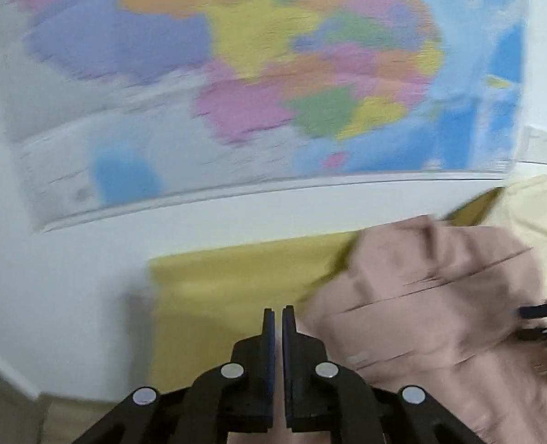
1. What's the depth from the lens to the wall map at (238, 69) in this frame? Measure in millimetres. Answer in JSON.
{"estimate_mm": 309}
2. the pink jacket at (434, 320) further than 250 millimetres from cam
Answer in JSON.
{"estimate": true}
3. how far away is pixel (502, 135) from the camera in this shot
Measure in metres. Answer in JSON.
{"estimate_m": 0.385}
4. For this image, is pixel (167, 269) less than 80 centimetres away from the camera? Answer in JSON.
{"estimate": true}
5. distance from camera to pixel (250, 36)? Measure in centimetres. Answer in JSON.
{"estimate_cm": 28.4}
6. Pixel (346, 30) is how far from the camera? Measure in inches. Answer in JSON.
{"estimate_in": 11.4}
